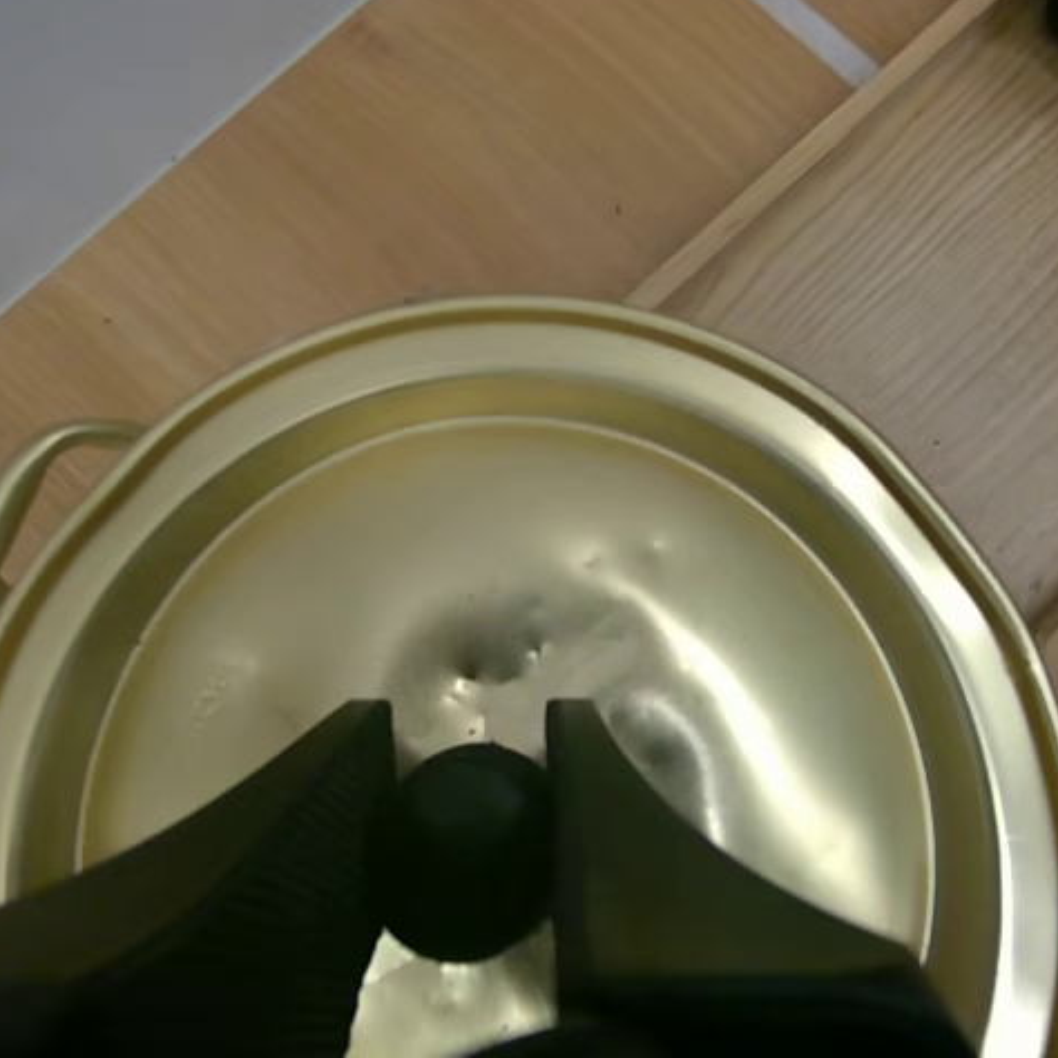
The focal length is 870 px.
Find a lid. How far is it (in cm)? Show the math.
Position in the image: (469, 512)
Endpoints: (21, 582), (1057, 713)
Apparent span = sqrt((1057 - 21)**2 + (713 - 582)**2) = 1044 px
Actual span ~ 15.7 cm
Depth = focal length * actual span / apparent span = 870 * 15.7 / 1044 = 13.1 cm
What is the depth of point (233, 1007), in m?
0.073
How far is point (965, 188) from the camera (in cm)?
27.6
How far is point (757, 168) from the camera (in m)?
0.288
